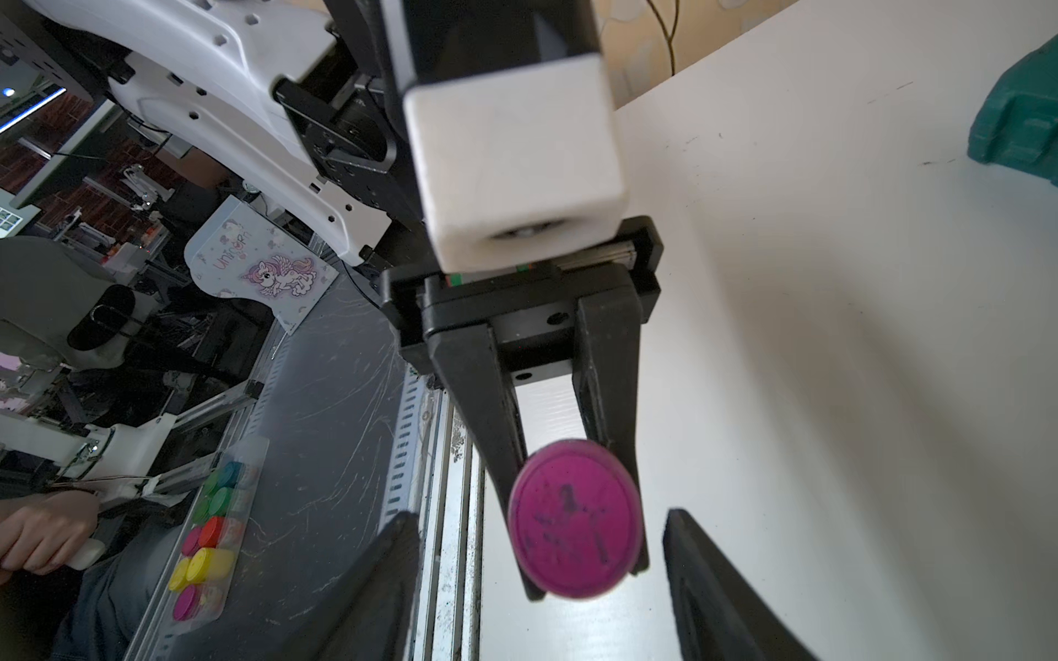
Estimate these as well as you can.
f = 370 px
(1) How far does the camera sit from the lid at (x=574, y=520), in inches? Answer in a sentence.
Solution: The estimated depth of the lid at (x=574, y=520) from the camera is 3.6 inches.
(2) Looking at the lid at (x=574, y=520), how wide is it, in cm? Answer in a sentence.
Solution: Edge to edge, the lid at (x=574, y=520) spans 3.4 centimetres.
